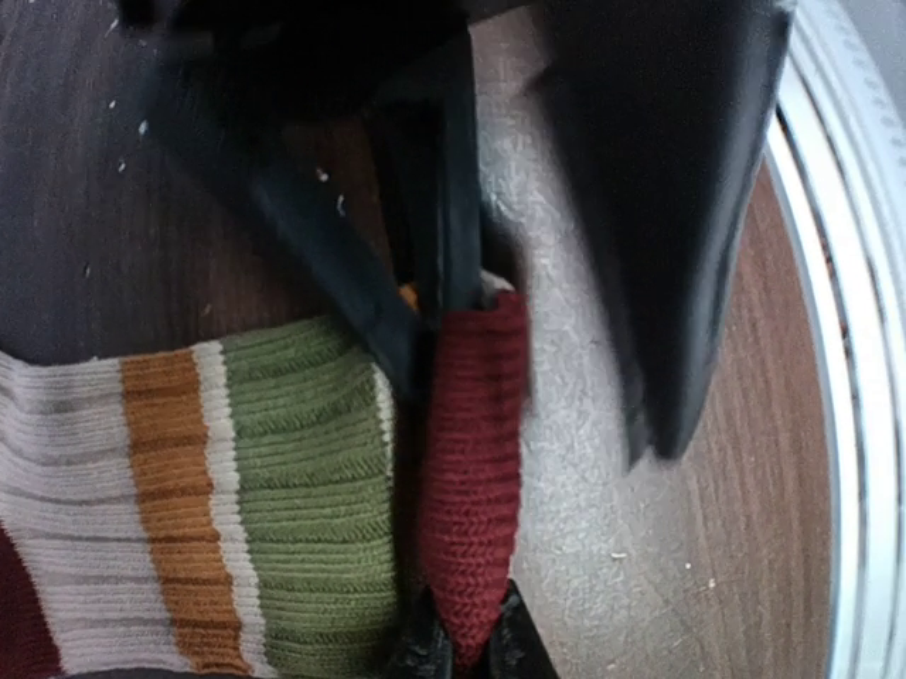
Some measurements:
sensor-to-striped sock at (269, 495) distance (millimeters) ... 88
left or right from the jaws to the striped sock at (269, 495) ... left
